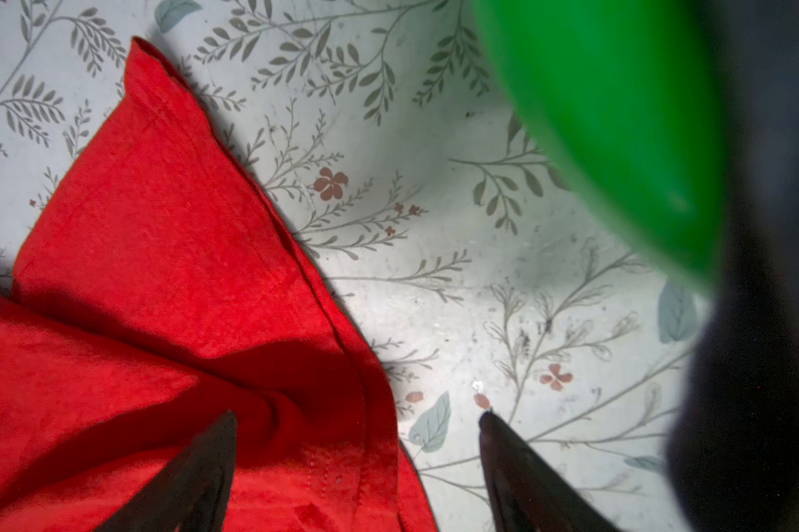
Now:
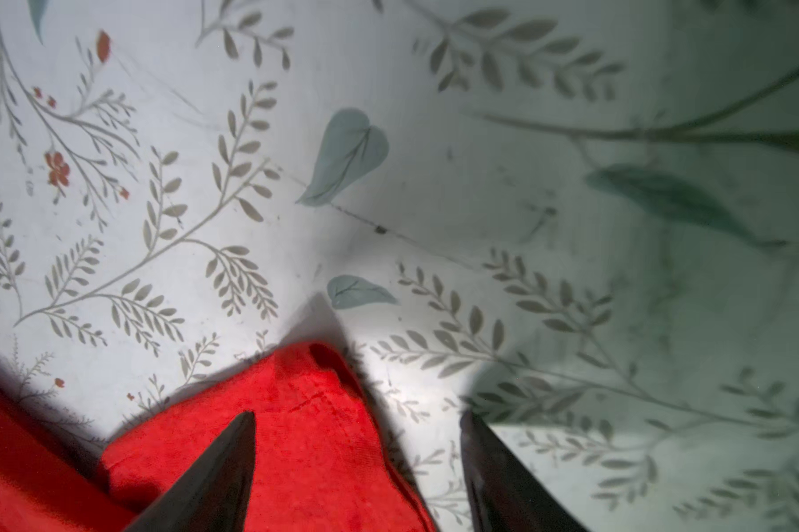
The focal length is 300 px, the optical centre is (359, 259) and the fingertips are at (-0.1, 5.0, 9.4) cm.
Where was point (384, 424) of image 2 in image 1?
[218, 125]
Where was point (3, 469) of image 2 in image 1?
out of view
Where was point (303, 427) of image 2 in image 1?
[161, 151]
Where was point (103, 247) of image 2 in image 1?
out of view
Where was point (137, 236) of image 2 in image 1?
[17, 32]
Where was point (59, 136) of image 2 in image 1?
out of view
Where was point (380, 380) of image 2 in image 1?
[206, 83]
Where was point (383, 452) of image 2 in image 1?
[225, 153]
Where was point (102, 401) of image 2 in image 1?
[10, 221]
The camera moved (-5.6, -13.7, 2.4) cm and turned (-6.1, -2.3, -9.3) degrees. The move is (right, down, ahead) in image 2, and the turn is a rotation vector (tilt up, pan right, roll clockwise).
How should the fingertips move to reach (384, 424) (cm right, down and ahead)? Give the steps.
Match in image 1: (218, 125)
Lens distortion: small
With the camera's turn undone = (218, 125) rotated by (6.1, 2.3, 9.3) degrees = (251, 66)
Shift in y = 66 - 424 = -358 px
Pixels from centre = 66 - 259 = -193 px
Depth = (focal length × move down - pixels from centre × move ahead) / shift = (300 × (-13.7) - (-193) × 2.4) / (-358) = (-4110 - (-463.2)) / (-358) = -3646.8 / (-358) = 10.2 cm
Right of the camera ≈ 0.9 cm
Down from the camera ≈ 5.3 cm
Offset = (right, down, depth) - fingertips = (0.9, 5.3, 10.2) - (-0.1, 5.0, 9.4) = (1.0, 0.3, 0.8) cm
Between the fingers? maybe
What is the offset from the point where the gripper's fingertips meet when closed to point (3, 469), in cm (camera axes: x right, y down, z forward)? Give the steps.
Match in image 1: out of view, so can't triangulate
Estimated depth ≈ 14.4 cm
Right of the camera ≈ -17.1 cm
Down from the camera ≈ 9.5 cm
Offset = (right, down, depth) - fingertips = (-17.1, 9.5, 14.4) - (-0.1, 5.0, 9.4) = (-17.0, 4.5, 5.0) cm
Between the fingers? no
